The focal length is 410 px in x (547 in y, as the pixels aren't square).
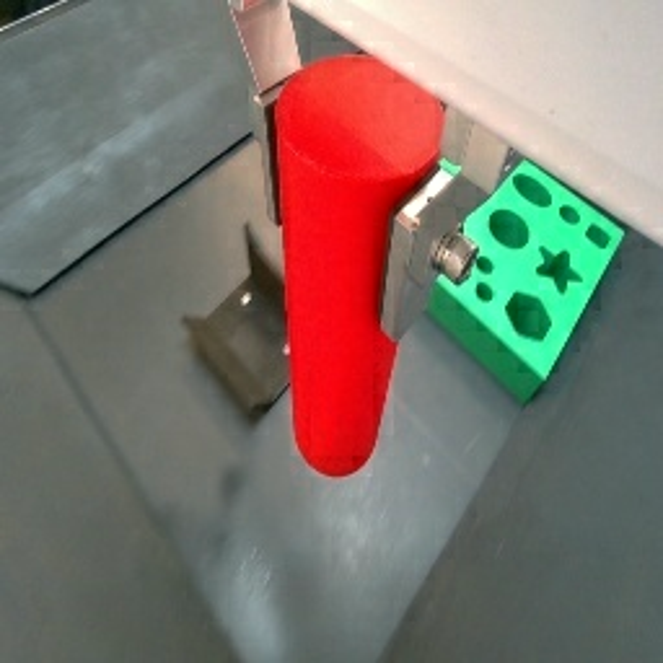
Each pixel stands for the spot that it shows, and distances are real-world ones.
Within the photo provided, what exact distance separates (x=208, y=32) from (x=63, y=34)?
0.628 ft

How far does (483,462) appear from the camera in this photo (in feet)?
1.428

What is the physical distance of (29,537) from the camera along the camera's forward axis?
31.5cm

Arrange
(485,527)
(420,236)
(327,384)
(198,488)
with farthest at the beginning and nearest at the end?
(198,488)
(485,527)
(327,384)
(420,236)

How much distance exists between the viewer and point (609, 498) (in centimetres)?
33.0

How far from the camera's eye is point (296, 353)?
0.161 meters

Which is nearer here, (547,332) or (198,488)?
(198,488)

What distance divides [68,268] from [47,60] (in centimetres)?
19.4

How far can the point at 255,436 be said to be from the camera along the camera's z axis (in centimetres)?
43.9

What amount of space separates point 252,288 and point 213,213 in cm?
12.5

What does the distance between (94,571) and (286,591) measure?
16.4 centimetres

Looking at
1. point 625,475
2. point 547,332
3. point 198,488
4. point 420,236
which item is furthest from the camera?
point 547,332

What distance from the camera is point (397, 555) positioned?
0.393 m

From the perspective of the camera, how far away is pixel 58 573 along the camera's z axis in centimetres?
30.9

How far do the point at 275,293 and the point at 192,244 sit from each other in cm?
14.6

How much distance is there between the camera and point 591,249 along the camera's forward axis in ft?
1.654

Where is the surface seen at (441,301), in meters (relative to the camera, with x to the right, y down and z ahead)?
(0.141, -0.027, 0.485)

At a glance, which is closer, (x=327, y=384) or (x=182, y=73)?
(x=327, y=384)

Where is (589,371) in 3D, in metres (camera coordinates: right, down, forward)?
(0.290, 0.033, 0.439)

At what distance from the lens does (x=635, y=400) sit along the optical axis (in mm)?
381

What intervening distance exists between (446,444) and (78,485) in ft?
1.205

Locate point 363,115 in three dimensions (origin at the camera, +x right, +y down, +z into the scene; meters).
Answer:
(0.012, -0.048, 0.118)

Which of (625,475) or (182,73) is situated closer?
(625,475)
